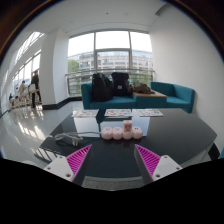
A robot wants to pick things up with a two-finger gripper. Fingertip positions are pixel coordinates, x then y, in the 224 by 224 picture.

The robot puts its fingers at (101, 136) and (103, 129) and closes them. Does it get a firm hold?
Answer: No

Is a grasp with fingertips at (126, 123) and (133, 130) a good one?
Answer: Yes

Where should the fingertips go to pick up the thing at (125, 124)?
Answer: [[119, 126], [135, 125]]

